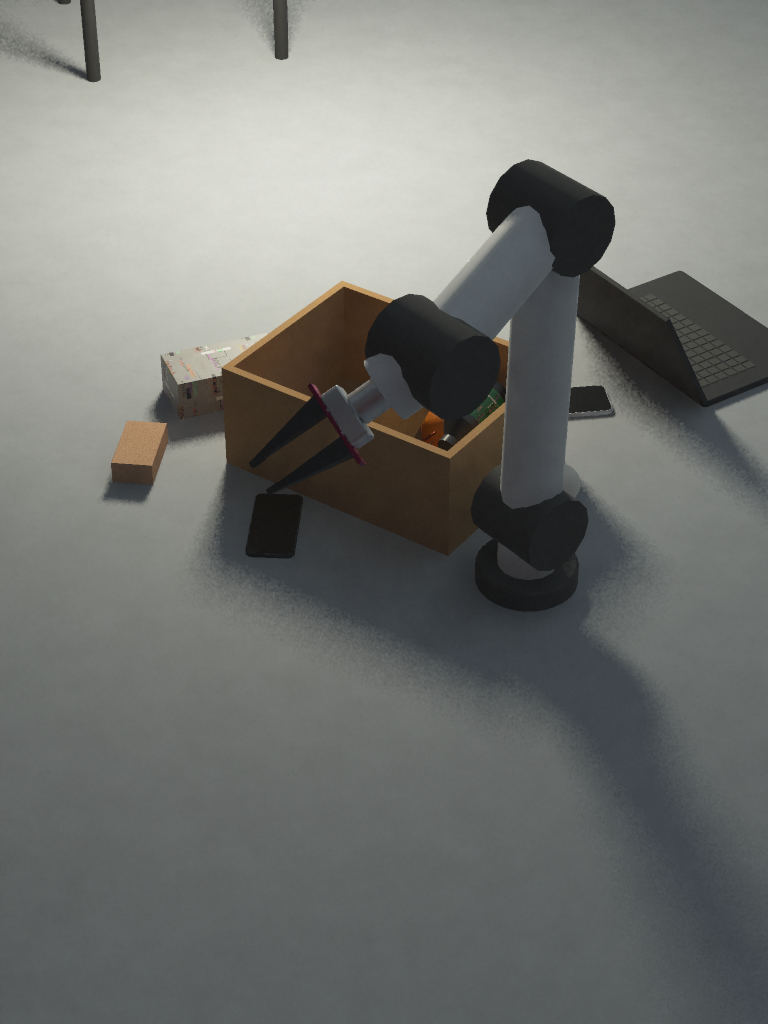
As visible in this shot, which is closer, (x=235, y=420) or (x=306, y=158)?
(x=235, y=420)

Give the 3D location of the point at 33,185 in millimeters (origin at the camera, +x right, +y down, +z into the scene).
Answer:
(-636, -592, 4043)

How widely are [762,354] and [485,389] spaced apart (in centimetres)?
106.2

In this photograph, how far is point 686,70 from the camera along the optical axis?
4419 millimetres

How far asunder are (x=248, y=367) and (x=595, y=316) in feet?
2.078

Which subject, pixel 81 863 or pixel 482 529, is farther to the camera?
pixel 482 529

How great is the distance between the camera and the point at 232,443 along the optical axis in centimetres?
331.9

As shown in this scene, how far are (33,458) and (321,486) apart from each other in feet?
1.485

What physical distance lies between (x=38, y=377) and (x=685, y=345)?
1.036 m

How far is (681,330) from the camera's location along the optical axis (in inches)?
142.57

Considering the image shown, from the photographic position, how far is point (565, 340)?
9.351 feet

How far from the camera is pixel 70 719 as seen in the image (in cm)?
289.0

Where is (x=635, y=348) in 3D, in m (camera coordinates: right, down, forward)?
(0.400, -0.260, 3.542)

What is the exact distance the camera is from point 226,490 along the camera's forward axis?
329.2cm

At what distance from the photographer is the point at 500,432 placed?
3.167m

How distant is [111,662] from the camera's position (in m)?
2.981

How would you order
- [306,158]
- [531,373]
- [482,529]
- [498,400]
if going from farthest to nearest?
1. [306,158]
2. [498,400]
3. [482,529]
4. [531,373]
